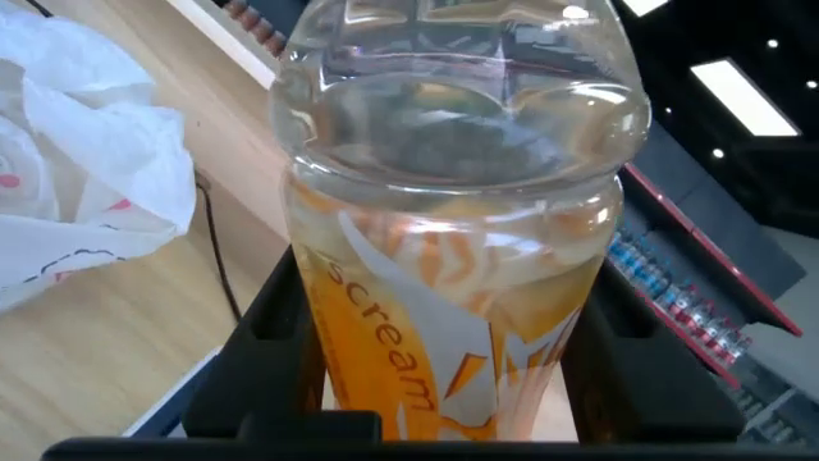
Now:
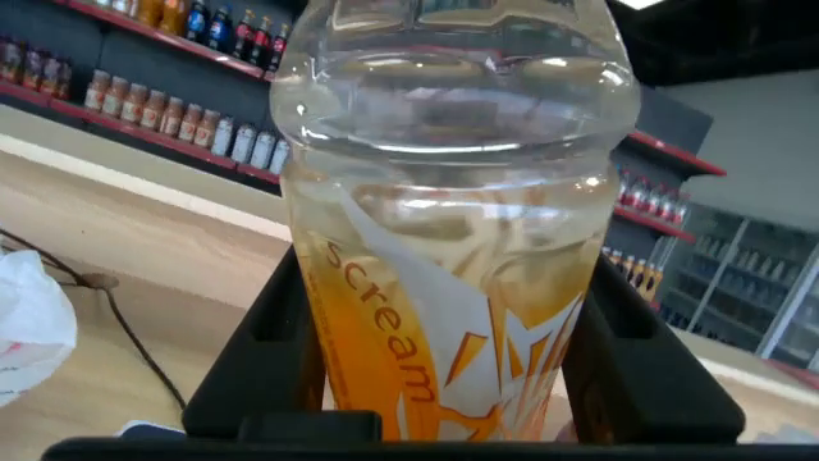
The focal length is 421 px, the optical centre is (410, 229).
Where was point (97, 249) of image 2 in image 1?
[204, 146]
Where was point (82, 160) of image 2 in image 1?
[242, 50]
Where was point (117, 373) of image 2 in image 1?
[190, 278]
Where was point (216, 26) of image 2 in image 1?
out of view
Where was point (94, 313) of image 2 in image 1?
hidden
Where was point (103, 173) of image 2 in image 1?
[256, 70]
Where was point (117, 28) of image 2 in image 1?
out of view
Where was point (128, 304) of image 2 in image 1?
[214, 212]
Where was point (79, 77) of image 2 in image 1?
out of view
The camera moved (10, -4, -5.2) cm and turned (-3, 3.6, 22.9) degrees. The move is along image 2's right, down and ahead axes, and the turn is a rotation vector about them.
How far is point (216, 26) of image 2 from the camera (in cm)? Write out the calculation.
Same point in image 1: out of view, so can't triangulate
Estimated depth: about 160.4 cm
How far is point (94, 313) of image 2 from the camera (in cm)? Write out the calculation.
Same point in image 1: hidden, so can't triangulate
Estimated depth: about 46.5 cm
